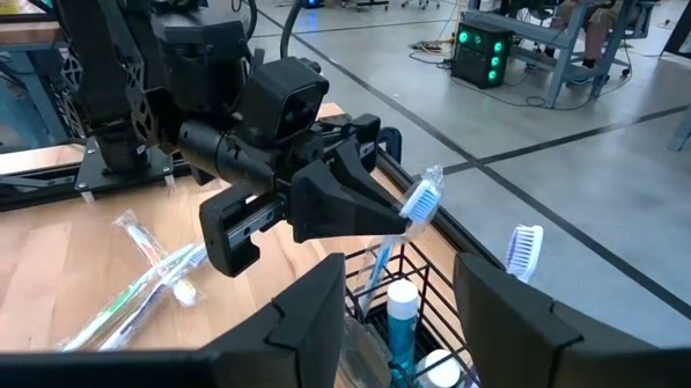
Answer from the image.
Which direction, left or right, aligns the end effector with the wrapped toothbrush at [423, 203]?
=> right
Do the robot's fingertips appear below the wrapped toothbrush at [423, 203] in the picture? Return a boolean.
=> True
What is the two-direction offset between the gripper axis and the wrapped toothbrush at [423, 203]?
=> Right by 0.9 inches, then down by 1.1 inches
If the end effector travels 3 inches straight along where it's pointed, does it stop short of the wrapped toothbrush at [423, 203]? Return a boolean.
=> True
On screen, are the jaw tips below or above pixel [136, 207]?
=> Below
